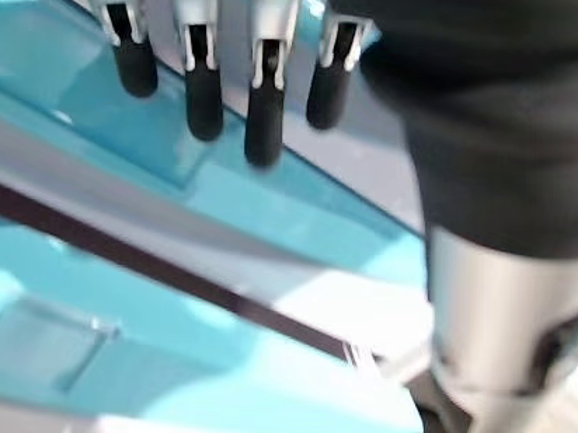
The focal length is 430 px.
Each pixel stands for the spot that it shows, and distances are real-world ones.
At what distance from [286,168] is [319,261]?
0.045 m

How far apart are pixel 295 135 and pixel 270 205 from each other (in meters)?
0.027

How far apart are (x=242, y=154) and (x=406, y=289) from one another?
9.5 cm

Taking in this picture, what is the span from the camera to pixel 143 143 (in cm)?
12.8

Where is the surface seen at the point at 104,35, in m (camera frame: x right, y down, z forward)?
(-0.049, -0.048, 0.109)

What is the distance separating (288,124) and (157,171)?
1.74 inches

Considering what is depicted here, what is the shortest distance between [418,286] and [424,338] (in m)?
0.038

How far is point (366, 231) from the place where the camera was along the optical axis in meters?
0.163

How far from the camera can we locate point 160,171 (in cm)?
13.5

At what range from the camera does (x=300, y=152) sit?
13.8 cm

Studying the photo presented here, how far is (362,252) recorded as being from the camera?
169mm

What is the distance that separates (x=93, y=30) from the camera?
10.8 cm

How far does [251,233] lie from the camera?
15.5 cm

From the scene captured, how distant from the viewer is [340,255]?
168 mm

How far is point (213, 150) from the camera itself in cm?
13.3

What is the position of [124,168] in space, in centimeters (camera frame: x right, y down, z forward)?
(-5.3, -1.5, 13.2)

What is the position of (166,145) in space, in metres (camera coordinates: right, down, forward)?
(-0.038, -0.022, 0.129)
